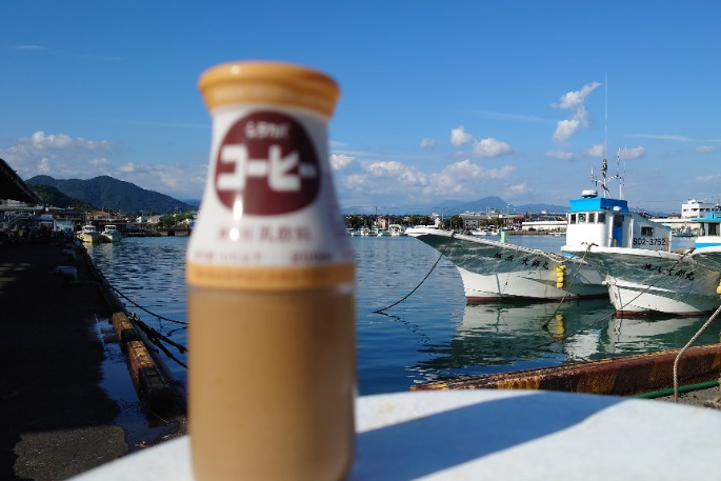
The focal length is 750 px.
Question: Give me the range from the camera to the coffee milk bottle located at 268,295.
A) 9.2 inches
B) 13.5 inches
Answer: A) 9.2 inches

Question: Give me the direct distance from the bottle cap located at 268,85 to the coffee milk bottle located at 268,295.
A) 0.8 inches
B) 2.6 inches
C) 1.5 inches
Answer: B) 2.6 inches

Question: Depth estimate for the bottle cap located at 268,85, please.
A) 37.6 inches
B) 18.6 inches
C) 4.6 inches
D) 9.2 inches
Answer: D) 9.2 inches

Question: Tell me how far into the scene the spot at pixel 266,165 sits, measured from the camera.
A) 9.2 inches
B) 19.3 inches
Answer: A) 9.2 inches

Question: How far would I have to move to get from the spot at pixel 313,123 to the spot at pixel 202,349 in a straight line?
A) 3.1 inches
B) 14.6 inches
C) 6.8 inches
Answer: A) 3.1 inches

